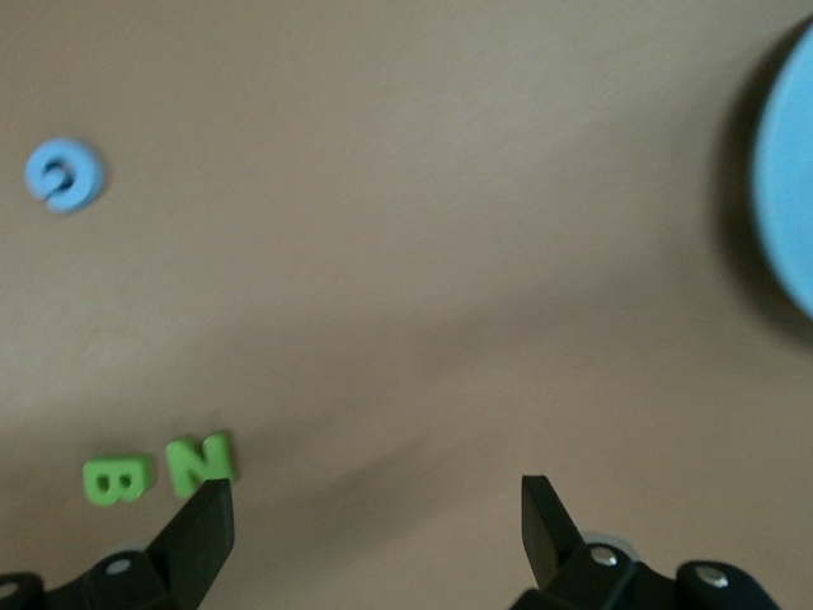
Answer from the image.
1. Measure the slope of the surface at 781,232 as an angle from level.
36°
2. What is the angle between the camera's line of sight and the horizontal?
83°
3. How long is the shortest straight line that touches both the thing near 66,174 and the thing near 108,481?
13 cm
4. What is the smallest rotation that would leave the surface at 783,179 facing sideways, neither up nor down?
77°
